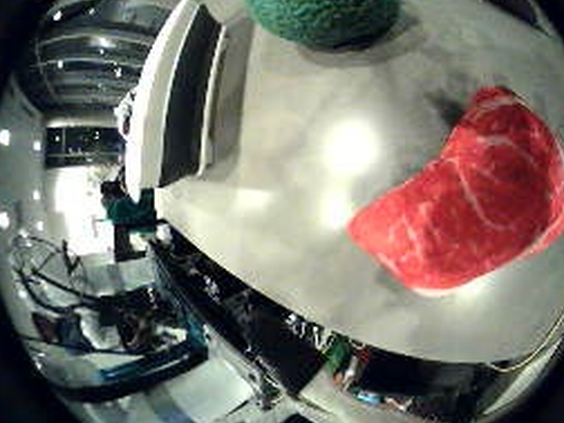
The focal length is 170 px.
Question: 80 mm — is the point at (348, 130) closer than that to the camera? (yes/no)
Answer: no

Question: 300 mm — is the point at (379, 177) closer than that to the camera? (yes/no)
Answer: yes

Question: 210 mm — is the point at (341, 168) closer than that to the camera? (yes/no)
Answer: yes

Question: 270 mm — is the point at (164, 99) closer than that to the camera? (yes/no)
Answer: yes

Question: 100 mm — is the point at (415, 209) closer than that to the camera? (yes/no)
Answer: yes

